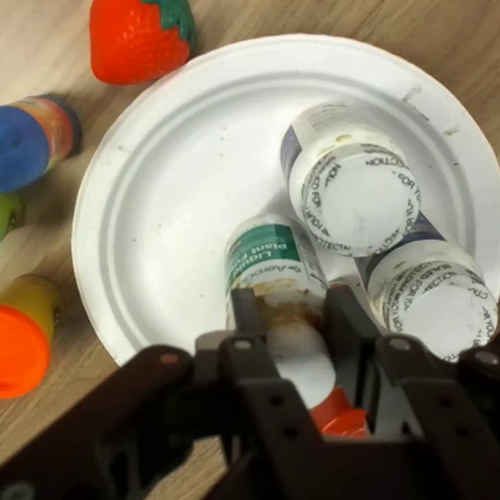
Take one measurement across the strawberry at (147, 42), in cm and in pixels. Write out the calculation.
Actual size ~ 4.4 cm
Endpoints: (89, 42), (194, 42)
Size in the image = 194 - 89 = 105 px
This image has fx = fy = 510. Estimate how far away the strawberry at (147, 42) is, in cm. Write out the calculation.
Distance from the camera = focal length * actual size / size in the image = 510 * 4.4 / 105 = 21.4 cm
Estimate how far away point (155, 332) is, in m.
0.297
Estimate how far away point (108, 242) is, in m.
0.268
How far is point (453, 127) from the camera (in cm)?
23.0
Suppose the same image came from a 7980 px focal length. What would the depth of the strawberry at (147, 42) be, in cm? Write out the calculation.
Distance from the camera = focal length * actual size / size in the image = 7980 * 4.4 / 105 = 334.4 cm
